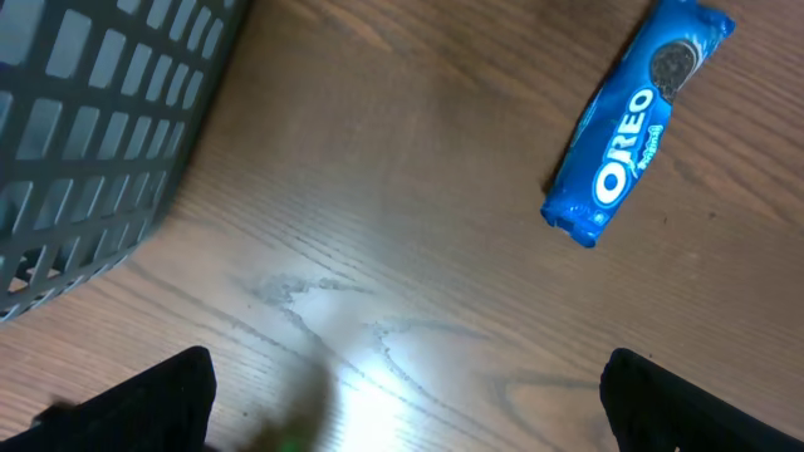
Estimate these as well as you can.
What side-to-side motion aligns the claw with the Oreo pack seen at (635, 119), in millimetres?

165 millimetres right.

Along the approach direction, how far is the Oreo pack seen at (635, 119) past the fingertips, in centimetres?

About 22.3 centimetres.

